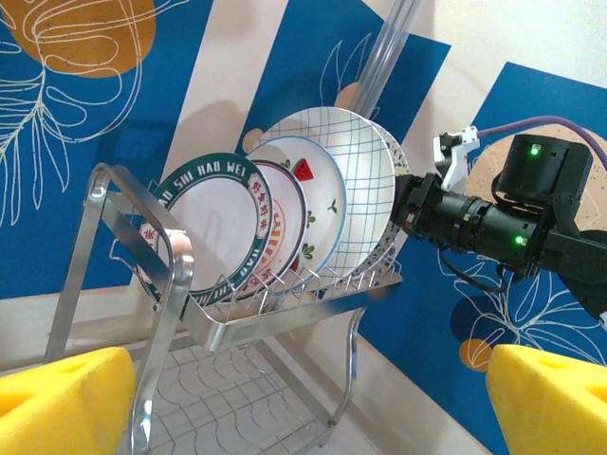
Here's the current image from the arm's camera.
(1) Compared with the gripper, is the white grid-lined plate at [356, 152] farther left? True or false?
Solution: false
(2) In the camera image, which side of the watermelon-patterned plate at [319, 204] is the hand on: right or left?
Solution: left
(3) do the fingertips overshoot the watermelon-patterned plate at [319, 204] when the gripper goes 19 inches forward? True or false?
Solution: true
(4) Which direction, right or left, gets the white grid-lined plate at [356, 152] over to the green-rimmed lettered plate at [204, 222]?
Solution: left
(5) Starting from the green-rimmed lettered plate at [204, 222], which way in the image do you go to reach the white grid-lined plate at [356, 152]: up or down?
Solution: up
